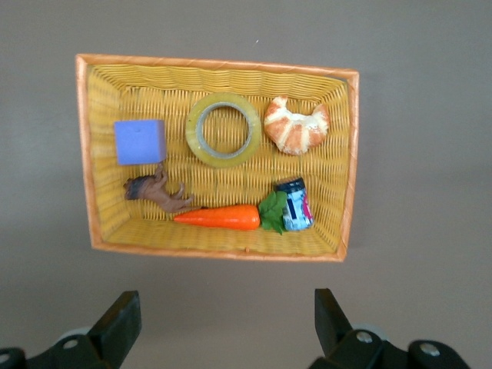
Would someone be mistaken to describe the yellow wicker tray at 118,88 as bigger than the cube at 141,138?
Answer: no
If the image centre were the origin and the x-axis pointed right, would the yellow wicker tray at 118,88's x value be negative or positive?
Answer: negative
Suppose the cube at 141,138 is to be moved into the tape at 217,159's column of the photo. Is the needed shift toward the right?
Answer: yes
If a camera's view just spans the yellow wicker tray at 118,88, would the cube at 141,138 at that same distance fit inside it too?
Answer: yes
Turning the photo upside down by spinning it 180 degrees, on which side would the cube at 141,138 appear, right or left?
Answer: right
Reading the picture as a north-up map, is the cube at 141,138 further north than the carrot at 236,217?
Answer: yes
